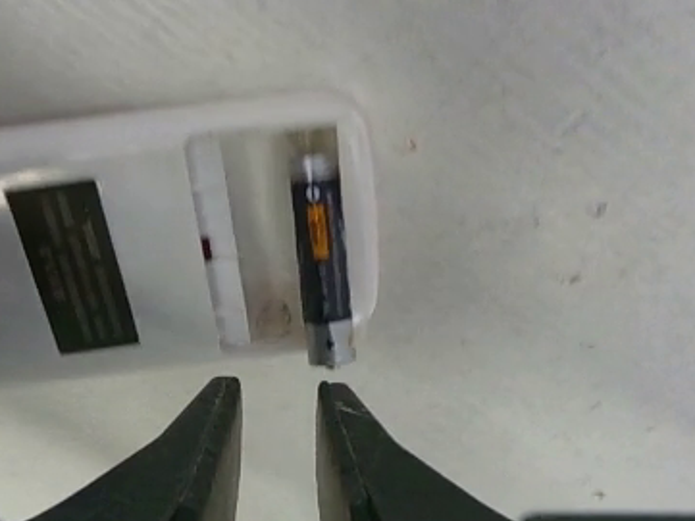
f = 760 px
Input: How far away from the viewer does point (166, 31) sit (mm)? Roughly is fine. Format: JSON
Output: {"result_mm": 147}
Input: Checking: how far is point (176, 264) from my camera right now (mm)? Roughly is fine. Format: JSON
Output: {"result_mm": 146}
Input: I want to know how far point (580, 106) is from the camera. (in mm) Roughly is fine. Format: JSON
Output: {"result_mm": 153}
